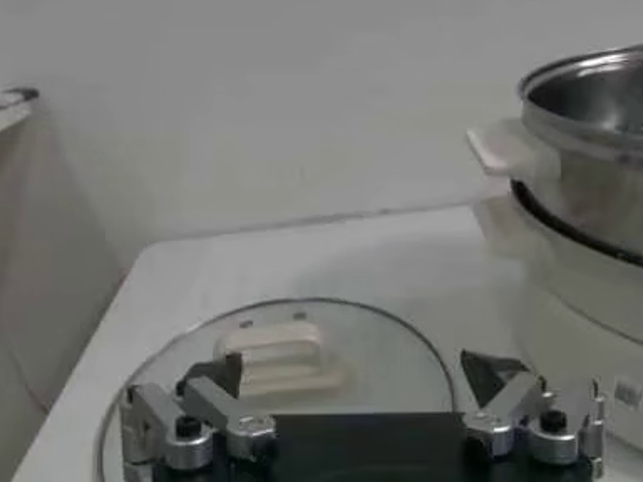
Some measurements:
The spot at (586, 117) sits 47 centimetres from the camera.
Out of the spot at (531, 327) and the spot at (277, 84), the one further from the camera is the spot at (277, 84).
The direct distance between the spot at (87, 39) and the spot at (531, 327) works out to 58 centimetres.
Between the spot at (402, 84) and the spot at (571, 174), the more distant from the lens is the spot at (402, 84).
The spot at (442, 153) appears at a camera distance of 71 centimetres.
